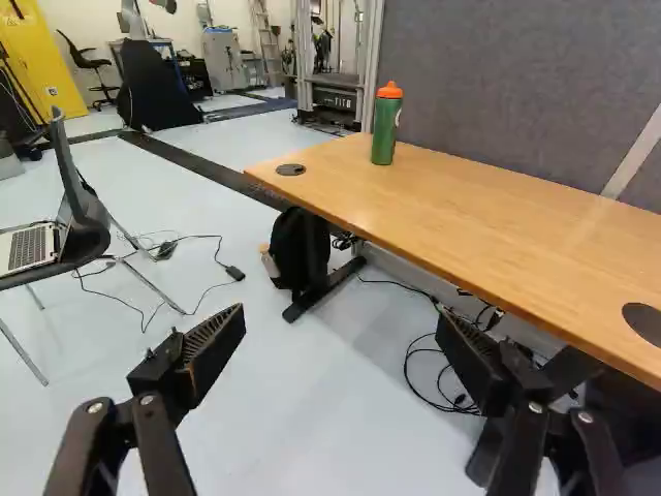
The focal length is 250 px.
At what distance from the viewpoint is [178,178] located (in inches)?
88.67

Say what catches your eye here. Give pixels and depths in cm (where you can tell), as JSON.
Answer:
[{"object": "thin black cable", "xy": [220, 250]}, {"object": "pale blue floor", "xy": [311, 414], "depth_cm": 86.7}]

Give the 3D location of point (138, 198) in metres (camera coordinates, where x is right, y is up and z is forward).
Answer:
(-1.610, 0.478, 1.967)

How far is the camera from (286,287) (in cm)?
130.3

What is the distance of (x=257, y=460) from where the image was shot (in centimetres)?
76.8

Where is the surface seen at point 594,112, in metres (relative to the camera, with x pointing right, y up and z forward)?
(0.682, 0.389, 0.628)

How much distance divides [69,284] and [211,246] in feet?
2.37

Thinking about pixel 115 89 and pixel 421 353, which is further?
pixel 115 89

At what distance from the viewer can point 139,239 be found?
1.59 meters

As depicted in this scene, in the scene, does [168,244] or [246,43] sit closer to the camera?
[168,244]

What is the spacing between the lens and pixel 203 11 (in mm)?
4363

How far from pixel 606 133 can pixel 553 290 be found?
580mm

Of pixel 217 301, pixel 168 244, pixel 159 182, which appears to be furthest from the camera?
pixel 159 182

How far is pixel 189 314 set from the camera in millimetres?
1172

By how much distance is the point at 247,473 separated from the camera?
74.1 centimetres

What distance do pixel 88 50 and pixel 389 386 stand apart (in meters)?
6.41

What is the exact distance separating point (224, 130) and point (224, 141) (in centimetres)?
48.2

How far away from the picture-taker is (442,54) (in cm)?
79.2
